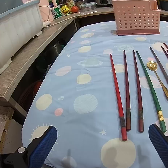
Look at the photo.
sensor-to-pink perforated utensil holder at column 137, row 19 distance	337 mm
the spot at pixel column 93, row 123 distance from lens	181 mm
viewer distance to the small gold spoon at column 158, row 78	205 mm
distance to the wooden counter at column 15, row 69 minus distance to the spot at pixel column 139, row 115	118 mm
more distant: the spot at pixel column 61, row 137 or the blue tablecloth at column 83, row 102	the blue tablecloth at column 83, row 102
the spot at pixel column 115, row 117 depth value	177 mm
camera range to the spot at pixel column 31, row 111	244 mm
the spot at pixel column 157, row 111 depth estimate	156 mm
